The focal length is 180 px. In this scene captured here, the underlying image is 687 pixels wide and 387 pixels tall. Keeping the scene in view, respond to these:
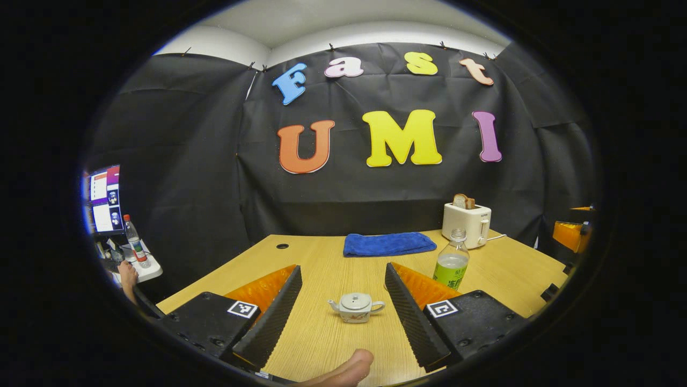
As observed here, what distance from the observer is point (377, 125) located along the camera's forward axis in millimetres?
716

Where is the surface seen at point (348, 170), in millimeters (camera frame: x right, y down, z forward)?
(21, -135, 758)

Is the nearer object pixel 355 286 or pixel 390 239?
pixel 355 286

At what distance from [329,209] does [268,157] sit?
45.1 centimetres

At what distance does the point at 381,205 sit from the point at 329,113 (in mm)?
588

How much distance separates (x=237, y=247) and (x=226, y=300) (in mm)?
930

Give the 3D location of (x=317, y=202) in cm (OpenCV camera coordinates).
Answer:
(-12.0, 2.9, 78.3)

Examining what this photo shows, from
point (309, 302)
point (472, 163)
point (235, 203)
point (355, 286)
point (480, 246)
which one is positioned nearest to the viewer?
point (309, 302)

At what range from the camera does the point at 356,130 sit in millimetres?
749

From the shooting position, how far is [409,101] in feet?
2.206

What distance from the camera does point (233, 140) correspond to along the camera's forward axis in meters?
0.800

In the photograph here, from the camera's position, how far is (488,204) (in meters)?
0.608

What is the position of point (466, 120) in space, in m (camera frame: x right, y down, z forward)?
(0.603, -0.427, 0.603)

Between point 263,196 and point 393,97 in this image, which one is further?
point 263,196

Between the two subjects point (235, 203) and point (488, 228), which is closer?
point (488, 228)

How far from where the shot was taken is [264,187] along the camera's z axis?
0.820 meters

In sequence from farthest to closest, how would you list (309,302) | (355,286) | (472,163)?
(472,163) > (355,286) > (309,302)

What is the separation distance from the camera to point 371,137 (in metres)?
0.726

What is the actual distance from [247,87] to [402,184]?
4.065 feet

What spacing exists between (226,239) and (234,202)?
240mm

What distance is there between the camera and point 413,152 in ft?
2.245

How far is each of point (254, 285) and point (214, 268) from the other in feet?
2.898

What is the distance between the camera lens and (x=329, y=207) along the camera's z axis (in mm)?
773
